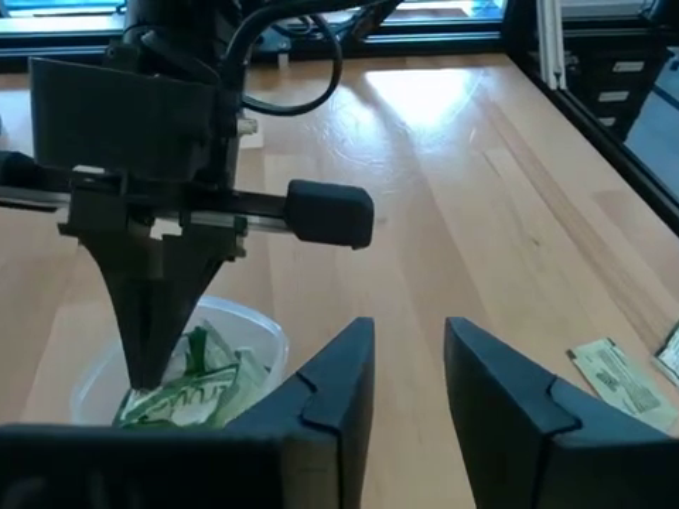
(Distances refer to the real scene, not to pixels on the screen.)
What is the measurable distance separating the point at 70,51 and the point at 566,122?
0.596 metres

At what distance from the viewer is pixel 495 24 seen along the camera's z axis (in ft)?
2.117

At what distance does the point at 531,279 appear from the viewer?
1.098 ft

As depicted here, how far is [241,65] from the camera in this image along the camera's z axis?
202 millimetres

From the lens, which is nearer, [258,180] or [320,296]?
[320,296]

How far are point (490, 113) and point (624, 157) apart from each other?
14.5cm

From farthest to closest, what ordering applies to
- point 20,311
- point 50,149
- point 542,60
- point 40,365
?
point 542,60 > point 20,311 > point 40,365 > point 50,149

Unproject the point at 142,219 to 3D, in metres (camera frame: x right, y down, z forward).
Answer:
(-0.086, -0.015, 0.201)

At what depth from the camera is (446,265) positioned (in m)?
0.344

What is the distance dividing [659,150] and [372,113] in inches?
88.11

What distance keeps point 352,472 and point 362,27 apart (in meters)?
0.601

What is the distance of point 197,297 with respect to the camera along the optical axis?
0.210m

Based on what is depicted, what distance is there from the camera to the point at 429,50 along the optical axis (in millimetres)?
617

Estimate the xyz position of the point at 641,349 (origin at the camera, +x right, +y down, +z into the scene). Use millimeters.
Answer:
(200, 63, 293)

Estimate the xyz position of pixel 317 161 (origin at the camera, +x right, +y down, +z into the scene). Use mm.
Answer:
(-20, -88, 437)

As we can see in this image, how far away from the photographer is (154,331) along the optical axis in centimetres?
20.8

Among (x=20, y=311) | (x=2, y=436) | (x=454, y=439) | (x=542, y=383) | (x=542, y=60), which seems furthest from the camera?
(x=542, y=60)

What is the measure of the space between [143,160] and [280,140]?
319 mm

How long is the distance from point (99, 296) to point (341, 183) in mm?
214

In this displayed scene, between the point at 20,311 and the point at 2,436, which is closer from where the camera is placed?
the point at 2,436

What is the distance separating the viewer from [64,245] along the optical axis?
34.9 cm

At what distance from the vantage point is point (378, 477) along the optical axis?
235mm

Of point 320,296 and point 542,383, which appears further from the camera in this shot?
point 320,296
